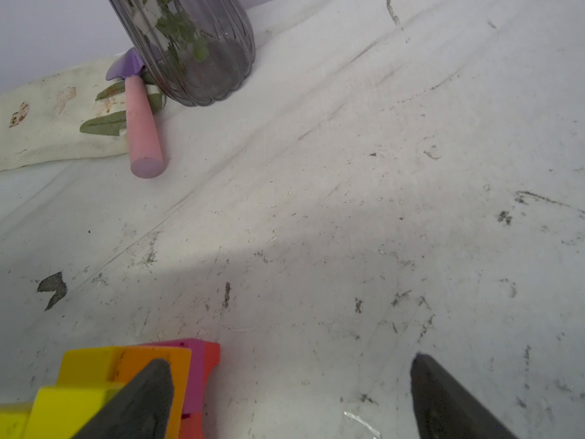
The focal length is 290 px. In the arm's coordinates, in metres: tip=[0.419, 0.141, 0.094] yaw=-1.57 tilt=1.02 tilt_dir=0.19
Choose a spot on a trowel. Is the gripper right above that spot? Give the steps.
Trowel: at (141, 128)
Where the gripper would land: (324, 375)
Offset right in the image ≈ -0.140 m
Offset up in the image ≈ 0.177 m
Image right, in the arm's axes = (cos(yaw), sin(yaw)) = (cos(-1.57), sin(-1.57)) = (0.001, -1.000)
Image up, in the arm's axes = (-sin(yaw), cos(yaw)) = (1.000, 0.001)
Move = offset right × image right + offset up × image up = -0.140 × (0.001, -1.000) + 0.177 × (1.000, 0.001) = (0.177, 0.140) m
Goal = tip + move = (0.419, 0.141) + (0.177, 0.140) = (0.596, 0.281) m
Distance to move = √(0.177² + 0.140²) = 0.226 m
Lined up (within 0.02 m)? 0.226 ≥ 0.02, so no
